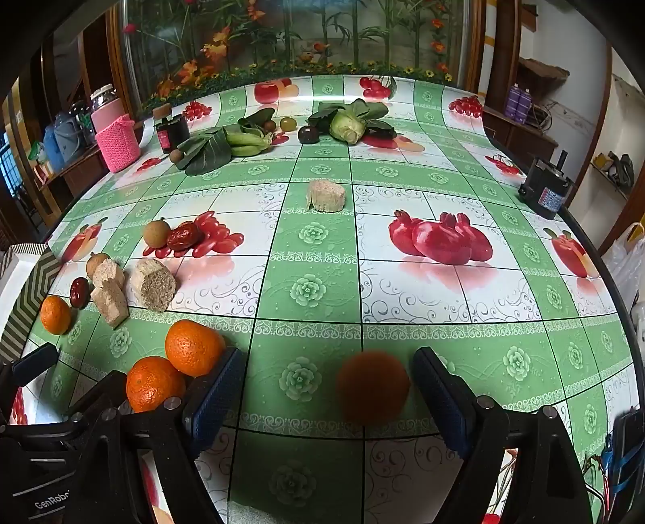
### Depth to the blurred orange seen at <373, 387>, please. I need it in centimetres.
It's roughly 9.6 cm from the lens.

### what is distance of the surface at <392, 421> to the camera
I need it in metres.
Close to 0.099 m.

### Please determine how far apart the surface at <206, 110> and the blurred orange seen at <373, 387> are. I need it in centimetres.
Best guess: 58.1 cm.

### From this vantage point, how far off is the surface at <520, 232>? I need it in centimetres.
Around 18.3 cm.

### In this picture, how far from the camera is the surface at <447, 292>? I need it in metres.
Somewhere near 0.143 m.

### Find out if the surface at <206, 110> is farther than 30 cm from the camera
Yep.

